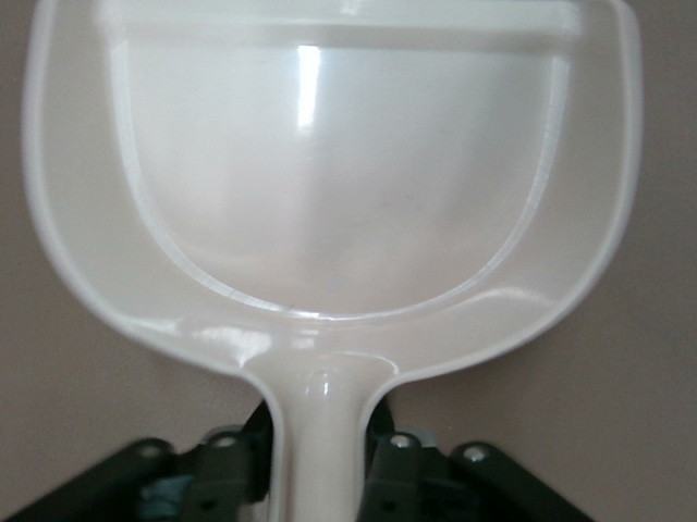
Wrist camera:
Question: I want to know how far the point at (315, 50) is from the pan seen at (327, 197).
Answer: 69 millimetres

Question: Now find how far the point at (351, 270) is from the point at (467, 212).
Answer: 61 millimetres

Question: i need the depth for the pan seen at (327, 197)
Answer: 194 millimetres

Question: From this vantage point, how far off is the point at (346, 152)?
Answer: 195 millimetres

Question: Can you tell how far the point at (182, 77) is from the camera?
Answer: 194 millimetres

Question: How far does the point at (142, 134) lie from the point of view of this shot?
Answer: 194 millimetres

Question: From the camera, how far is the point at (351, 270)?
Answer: 193 millimetres

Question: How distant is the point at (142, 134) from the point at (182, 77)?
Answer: 32 millimetres

